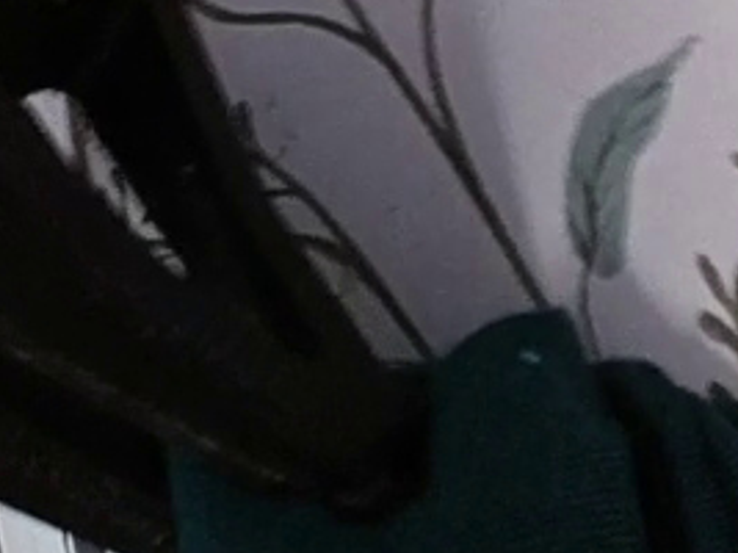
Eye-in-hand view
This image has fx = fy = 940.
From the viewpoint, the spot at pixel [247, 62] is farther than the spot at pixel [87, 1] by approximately 0.04 m.
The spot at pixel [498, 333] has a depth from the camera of 0.10 m.
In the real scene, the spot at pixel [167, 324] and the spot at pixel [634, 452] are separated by 0.04 m, point to point.
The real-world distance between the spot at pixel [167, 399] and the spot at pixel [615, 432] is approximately 0.04 m.
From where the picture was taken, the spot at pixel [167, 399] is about 0.07 m away.
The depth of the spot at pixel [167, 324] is 0.07 m.
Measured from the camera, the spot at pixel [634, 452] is 0.08 m away.
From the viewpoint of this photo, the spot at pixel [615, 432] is 0.08 m away.
